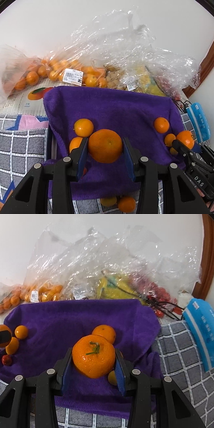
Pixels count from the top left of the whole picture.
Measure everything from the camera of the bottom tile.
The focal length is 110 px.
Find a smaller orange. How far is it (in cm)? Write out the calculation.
Pixel: (104, 333)
Edge pixels: (95, 327), (115, 337)
Size in the image = sqrt((115 - 95)^2 + (337 - 327)^2) = 22 px
Real size ≈ 3.9 cm
Distance = focal length * real size / size in the image = 110 * 3.9 / 22 = 19.5 cm
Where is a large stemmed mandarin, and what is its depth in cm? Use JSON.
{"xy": [93, 356], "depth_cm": 9.0}
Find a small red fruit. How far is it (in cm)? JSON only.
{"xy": [6, 360], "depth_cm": 16.7}
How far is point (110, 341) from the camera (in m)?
0.176
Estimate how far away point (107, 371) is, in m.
0.091
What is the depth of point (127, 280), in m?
0.232
